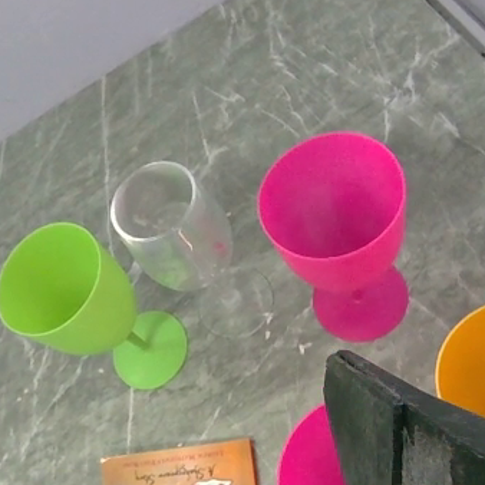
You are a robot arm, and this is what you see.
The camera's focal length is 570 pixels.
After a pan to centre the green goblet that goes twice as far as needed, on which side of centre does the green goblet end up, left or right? right
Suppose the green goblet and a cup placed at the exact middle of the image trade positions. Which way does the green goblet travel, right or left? right
